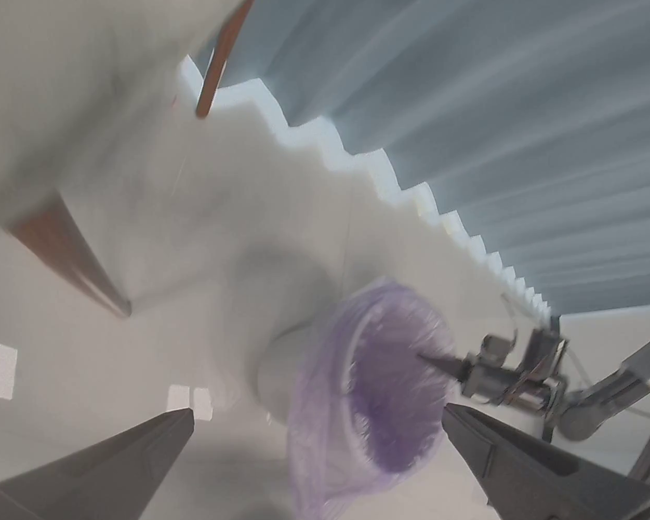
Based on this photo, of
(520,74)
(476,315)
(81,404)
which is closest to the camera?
(81,404)

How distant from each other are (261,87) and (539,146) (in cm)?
72.5

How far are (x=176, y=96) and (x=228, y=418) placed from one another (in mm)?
644

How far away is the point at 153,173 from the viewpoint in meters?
0.427

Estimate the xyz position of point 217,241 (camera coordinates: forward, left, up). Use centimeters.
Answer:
(47.6, 19.8, 3.5)

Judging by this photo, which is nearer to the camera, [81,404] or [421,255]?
[81,404]

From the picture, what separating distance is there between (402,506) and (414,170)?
961mm

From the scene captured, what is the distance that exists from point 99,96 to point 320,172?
1.684 ft

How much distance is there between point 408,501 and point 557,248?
1.073m

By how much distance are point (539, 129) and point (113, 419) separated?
3.165ft

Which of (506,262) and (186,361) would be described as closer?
(186,361)

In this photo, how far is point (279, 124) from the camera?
0.607m

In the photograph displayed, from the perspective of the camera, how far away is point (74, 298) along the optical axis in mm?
321

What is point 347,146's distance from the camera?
2.162 ft

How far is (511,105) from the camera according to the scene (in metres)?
0.476

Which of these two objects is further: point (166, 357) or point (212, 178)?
point (212, 178)

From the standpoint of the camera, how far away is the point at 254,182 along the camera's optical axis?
21.38 inches

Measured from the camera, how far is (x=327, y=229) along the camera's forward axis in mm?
632

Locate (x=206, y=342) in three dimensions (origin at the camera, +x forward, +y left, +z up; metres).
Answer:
(0.428, 0.206, -0.141)

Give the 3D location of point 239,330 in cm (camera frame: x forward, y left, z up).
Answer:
(46.8, 15.5, -12.7)

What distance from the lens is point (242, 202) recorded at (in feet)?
1.706

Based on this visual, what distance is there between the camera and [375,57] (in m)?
0.433

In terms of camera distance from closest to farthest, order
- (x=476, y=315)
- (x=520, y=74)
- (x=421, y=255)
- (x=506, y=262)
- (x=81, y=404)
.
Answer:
(x=81, y=404), (x=520, y=74), (x=421, y=255), (x=476, y=315), (x=506, y=262)
